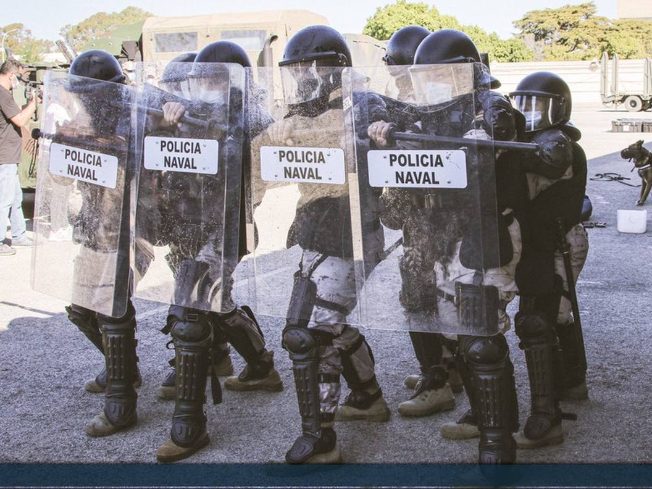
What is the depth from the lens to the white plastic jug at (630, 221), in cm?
921.1
